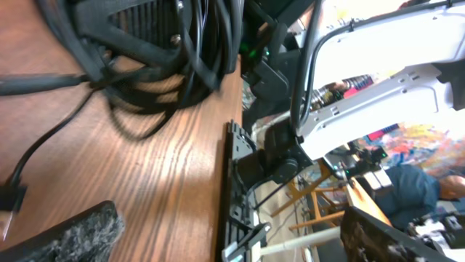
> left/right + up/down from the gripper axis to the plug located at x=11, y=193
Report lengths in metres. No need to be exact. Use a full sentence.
Aligning the claw with the plug located at x=11, y=193 in the gripper frame takes 0.19 metres to the left and 0.06 metres down.
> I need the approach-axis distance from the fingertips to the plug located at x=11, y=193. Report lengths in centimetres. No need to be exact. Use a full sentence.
Projected onto the approach axis, the distance from the fingertips to the plug located at x=11, y=193 comes to 9 centimetres.
